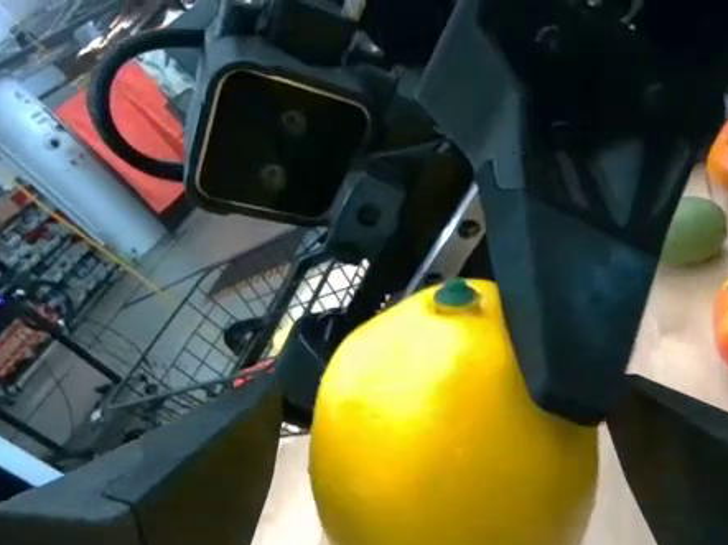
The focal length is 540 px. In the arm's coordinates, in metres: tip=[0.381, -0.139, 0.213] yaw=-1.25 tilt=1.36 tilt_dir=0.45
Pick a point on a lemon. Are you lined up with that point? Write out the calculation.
Lemon: at (442, 430)
Spot straight below the gripper: (447, 394)
Error right in the image ~ 0.007 m
Error up in the image ~ -0.028 m
Image right, in the arm's axes = (cos(yaw), sin(yaw)) = (cos(-1.25), sin(-1.25)) = (0.315, -0.949)
Image up, in the arm's axes = (-sin(yaw), cos(yaw)) = (0.949, 0.315)
Move = error right * image right + error up * image up = 0.007 * (0.315, -0.949) + (-0.028) * (0.949, 0.315) = (-0.024, -0.015) m
Target = tip + move = (0.381, -0.139) + (-0.024, -0.015) = (0.357, -0.154) m
Distance to move = sqrt((-0.024)**2 + (-0.015)**2) = 0.028 m
Lined up (within 0.02 m)? 0.028 >= 0.02, so no
